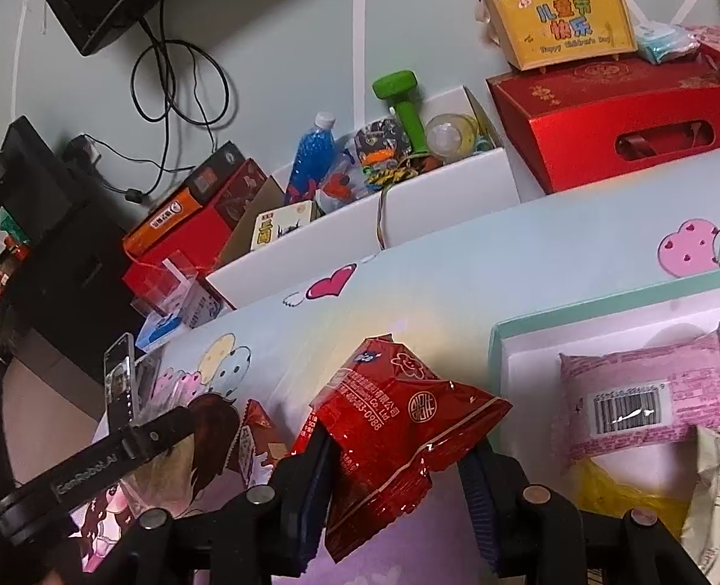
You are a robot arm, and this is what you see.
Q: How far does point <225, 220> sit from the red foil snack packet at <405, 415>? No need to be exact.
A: around 21 in
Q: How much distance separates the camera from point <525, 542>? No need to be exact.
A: around 2 in
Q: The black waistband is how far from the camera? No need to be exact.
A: no black waistband in this image
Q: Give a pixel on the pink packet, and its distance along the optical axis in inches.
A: <645, 403>, 5 in
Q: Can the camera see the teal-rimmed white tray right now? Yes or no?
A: yes
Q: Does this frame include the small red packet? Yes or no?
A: yes
